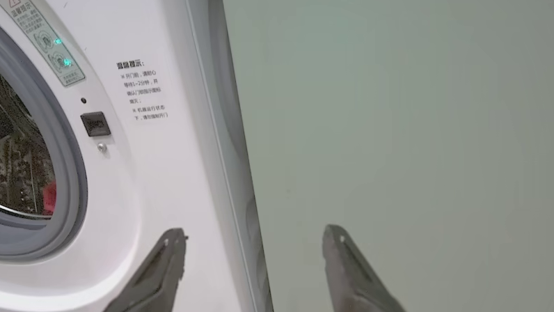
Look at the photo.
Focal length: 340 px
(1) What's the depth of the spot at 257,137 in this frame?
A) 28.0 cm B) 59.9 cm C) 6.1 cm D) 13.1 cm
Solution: A)
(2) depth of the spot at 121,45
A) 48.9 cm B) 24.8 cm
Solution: B)
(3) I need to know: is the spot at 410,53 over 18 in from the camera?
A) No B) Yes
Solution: A)
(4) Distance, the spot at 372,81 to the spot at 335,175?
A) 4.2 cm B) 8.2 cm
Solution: B)
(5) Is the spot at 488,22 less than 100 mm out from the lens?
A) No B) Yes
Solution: A)
